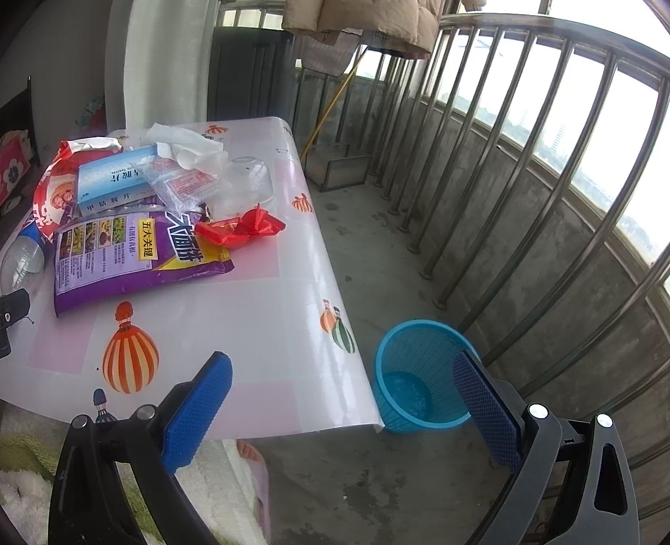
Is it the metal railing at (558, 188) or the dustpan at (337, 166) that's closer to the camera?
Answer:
The metal railing
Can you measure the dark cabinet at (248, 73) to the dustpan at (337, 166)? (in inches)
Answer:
25.9 inches
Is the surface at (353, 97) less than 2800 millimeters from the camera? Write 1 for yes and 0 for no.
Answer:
1
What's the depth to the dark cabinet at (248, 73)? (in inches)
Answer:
33.3 inches
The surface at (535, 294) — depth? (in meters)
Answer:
0.604 meters
